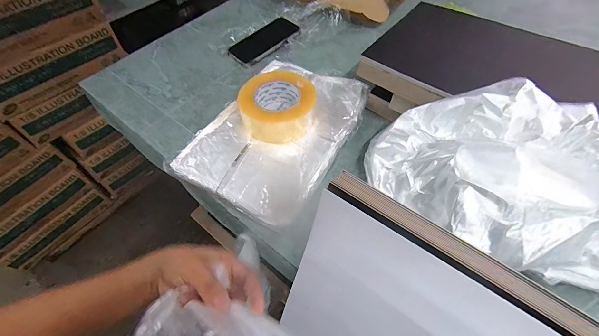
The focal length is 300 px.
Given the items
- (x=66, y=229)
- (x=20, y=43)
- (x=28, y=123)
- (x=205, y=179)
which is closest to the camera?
(x=205, y=179)

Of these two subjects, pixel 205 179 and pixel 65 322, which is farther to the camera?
pixel 205 179

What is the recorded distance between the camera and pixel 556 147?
0.335 m

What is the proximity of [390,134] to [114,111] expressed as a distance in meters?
0.538

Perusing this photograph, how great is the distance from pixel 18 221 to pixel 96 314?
3.752 feet

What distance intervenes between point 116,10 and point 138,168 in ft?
2.183

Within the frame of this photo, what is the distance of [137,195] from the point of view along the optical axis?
1474mm

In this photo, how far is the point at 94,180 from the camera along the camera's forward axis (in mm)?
1250

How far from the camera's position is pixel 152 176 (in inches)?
58.24

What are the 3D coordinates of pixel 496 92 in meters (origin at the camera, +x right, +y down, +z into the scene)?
(0.259, -0.100, 0.394)

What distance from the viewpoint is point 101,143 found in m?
1.196

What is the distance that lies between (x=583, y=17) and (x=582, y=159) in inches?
27.81

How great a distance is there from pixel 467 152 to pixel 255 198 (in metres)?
0.291

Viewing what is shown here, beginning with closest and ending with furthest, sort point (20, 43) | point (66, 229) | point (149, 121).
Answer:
1. point (149, 121)
2. point (20, 43)
3. point (66, 229)

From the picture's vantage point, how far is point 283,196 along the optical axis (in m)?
0.451

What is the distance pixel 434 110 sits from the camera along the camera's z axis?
451 millimetres

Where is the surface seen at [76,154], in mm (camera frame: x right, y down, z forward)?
(-850, -52, 1141)

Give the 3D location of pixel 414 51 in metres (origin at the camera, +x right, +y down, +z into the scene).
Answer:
(0.226, -0.231, 0.591)

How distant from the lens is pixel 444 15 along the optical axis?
569 millimetres

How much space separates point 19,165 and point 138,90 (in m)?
0.736

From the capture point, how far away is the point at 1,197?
1.029m

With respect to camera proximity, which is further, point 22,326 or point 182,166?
point 182,166
